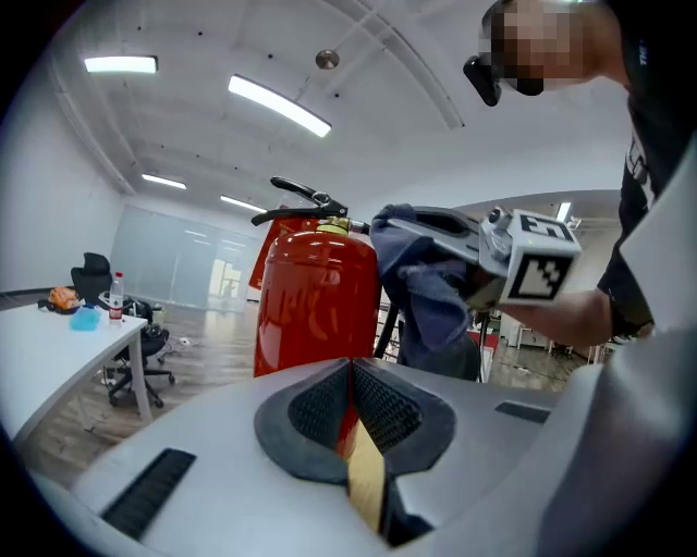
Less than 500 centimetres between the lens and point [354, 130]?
yes
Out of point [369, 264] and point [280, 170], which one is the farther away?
point [280, 170]
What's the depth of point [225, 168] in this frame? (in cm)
315 centimetres
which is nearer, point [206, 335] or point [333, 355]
point [333, 355]
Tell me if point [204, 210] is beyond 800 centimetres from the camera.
no
